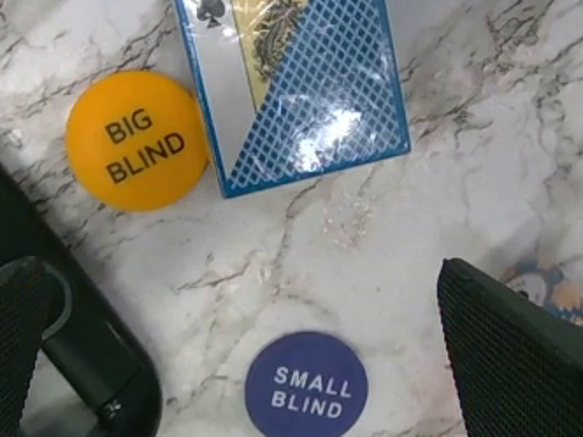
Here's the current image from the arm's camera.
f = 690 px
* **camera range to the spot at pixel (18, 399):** 130 mm
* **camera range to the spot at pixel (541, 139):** 257 mm
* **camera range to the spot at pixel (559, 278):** 242 mm
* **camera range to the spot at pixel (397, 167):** 253 mm
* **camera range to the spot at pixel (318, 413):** 272 mm
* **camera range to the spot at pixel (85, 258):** 247 mm
